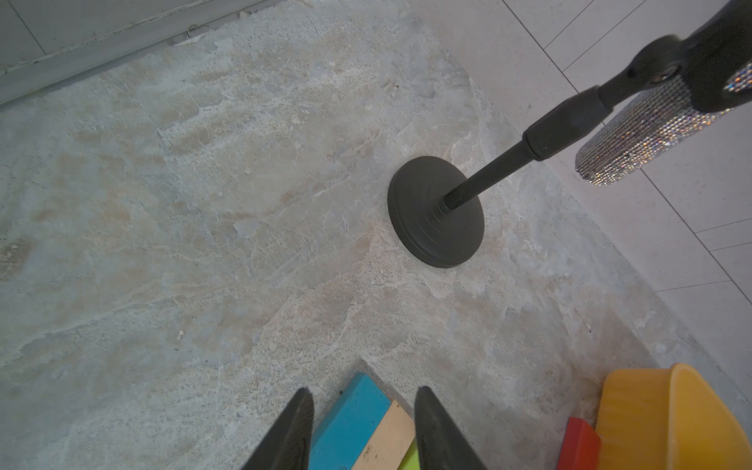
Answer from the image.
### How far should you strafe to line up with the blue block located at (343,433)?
Left 1.5 cm

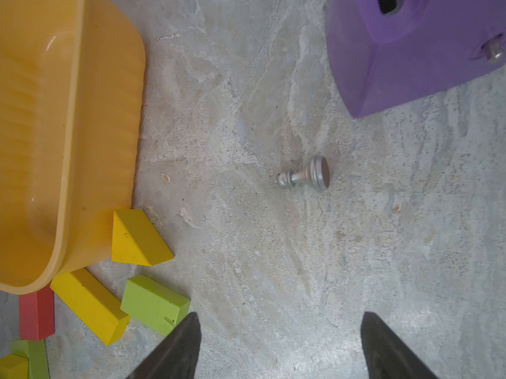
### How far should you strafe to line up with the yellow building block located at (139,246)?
Left 12.0 cm

